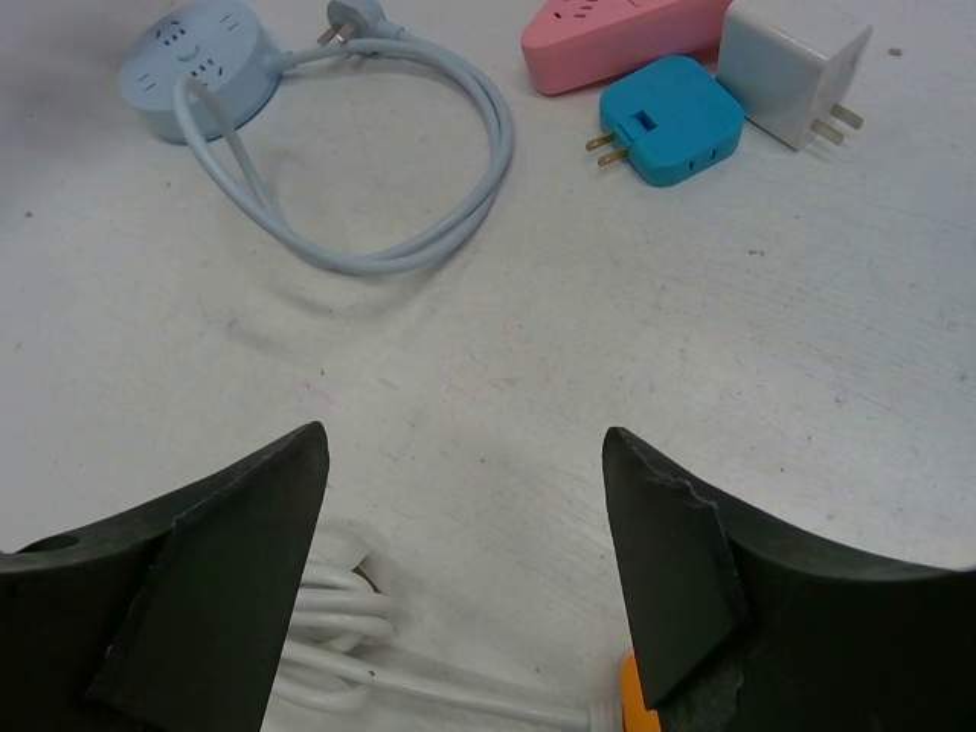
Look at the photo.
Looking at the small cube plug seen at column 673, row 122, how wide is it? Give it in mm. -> Approximately 59 mm
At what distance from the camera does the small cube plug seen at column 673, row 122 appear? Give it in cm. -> Approximately 29.7 cm
